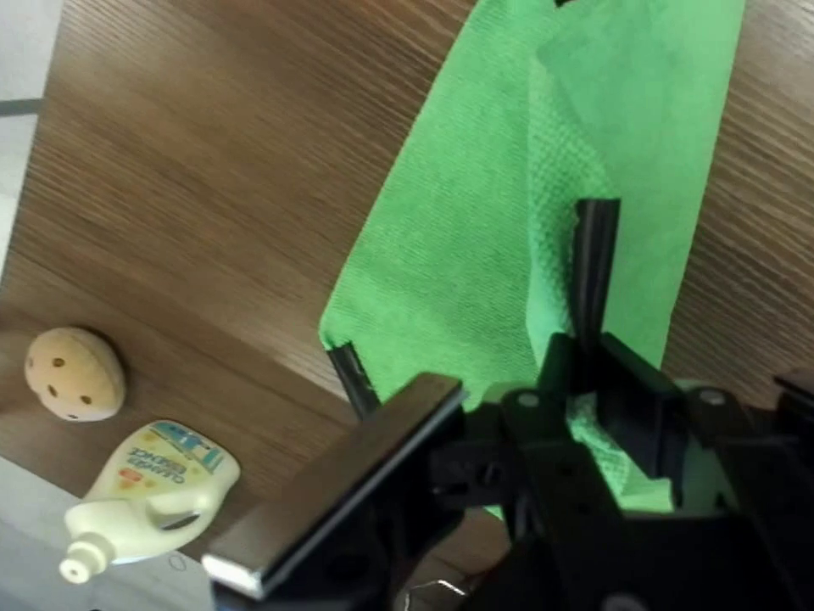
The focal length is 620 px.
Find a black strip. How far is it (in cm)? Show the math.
Location: (594, 255)
Edge pixels: (584, 356), (598, 198)
Apparent size = sqrt((598 - 584)^2 + (356 - 198)^2) = 159 px
Actual size: about 4.0 cm
Distance from the camera = focal length * actual size / apparent size = 620 * 4.0 / 159 = 15.6 cm
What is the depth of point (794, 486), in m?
0.092
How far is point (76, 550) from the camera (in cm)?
29.5
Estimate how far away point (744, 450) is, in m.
0.102
